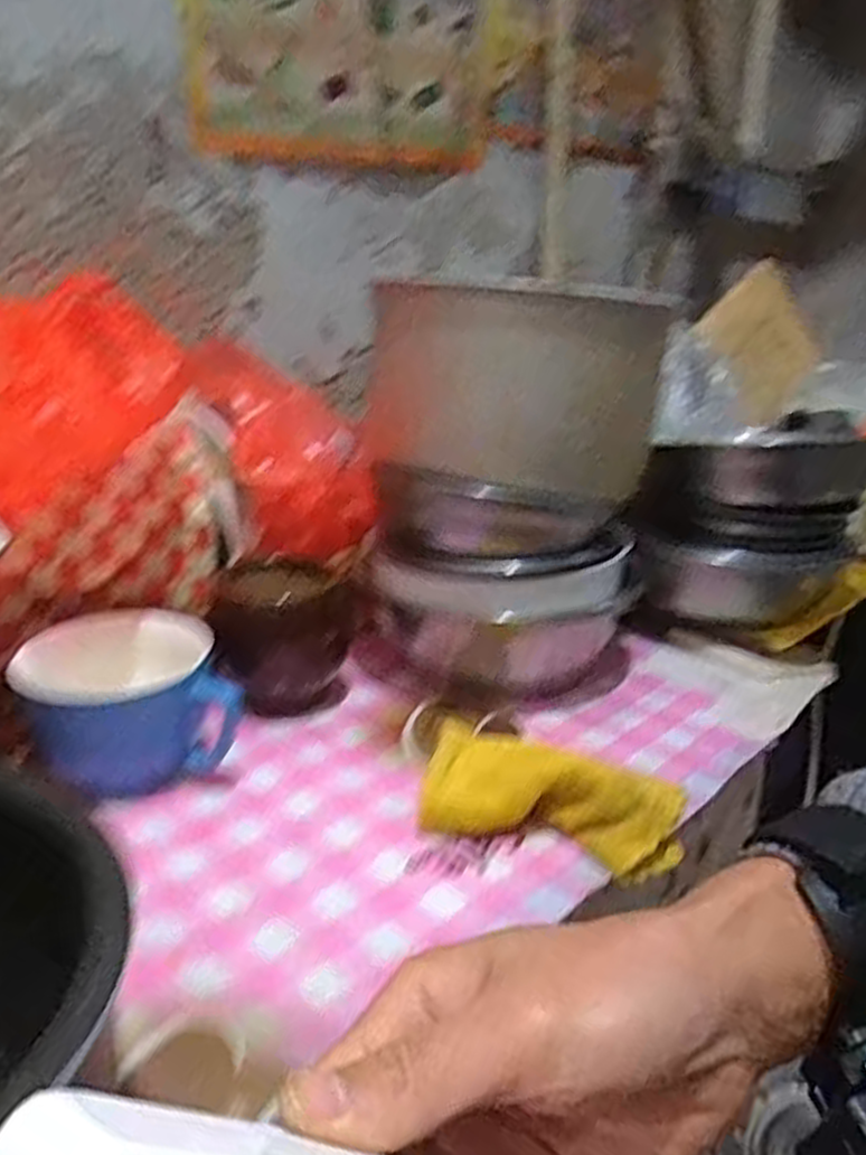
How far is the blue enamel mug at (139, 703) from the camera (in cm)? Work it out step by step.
Opposite edges: (8, 688), (241, 688)
Physical size: about 14.7 cm
Size in pixels = 241 - 8 = 233 px
Focal length: about 880 px
Distance from the camera = focal length * physical size / size in pixels = 880 * 14.7 / 233 = 55.5 cm
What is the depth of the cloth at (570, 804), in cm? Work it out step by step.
Opposite edges: (421, 776), (681, 850)
Physical size: about 15.8 cm
Size in pixels = sqrt((681 - 421)^2 + (850 - 776)^2) = 270 px
Distance from the camera = focal length * physical size / size in pixels = 880 * 15.8 / 270 = 51.5 cm
